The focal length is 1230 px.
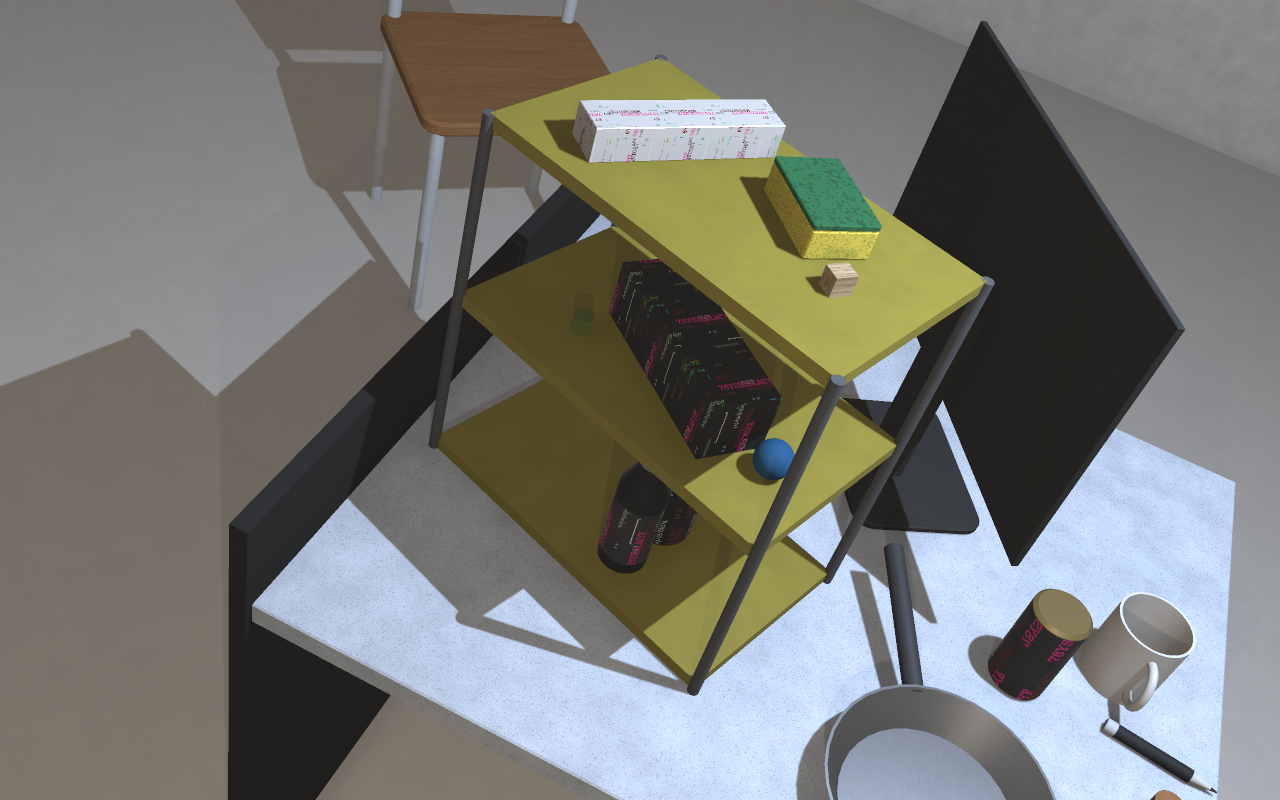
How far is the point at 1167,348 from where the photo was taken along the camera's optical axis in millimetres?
1076

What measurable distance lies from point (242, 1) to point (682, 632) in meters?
2.654

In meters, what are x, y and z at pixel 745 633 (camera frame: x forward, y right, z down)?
(1.305, 0.112, 0.248)

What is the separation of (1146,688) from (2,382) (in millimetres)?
1926

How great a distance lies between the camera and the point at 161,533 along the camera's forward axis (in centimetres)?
204.3

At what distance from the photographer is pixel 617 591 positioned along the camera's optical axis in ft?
4.284

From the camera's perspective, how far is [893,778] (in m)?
1.231

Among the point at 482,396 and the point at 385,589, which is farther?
the point at 482,396

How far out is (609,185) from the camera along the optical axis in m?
1.077

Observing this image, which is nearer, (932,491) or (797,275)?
(797,275)

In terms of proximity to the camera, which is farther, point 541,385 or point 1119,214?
point 1119,214

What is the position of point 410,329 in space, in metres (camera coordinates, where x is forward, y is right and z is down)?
(2.536, -0.474, -0.146)

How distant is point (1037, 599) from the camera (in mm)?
1290

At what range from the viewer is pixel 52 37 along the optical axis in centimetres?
298.4

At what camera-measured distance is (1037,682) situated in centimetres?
131.7

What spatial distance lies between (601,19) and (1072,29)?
1557mm

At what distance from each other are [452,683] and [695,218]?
0.508 metres
